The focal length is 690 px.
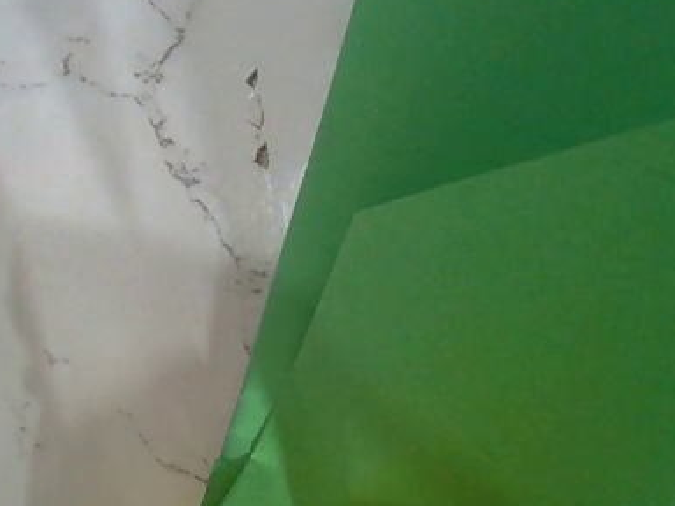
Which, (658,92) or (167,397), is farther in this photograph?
(167,397)

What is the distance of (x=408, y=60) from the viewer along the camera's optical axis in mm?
76

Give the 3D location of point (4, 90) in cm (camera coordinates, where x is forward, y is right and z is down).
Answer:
(12.0, -6.0, -2.9)

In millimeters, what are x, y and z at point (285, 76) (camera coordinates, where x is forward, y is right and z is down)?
(89, -7, -22)

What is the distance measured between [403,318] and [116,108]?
5.8 centimetres

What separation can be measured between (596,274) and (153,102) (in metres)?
0.07

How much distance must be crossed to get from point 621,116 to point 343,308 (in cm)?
3.5

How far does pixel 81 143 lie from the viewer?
0.362 feet

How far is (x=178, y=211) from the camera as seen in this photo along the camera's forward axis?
0.10 metres

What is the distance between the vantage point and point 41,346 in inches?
4.79

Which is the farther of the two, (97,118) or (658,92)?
(97,118)

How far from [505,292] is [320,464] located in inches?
1.30

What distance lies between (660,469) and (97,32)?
3.74 inches

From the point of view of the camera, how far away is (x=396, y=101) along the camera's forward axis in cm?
7.7

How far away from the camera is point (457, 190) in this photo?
2.90 inches

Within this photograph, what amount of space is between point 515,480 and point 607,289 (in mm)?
22

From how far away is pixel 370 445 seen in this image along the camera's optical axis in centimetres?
8.1

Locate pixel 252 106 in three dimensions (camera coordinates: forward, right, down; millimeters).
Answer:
(92, -11, -19)

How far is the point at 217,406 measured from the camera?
100 mm

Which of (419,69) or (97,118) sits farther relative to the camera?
(97,118)

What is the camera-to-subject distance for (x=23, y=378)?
0.13 metres
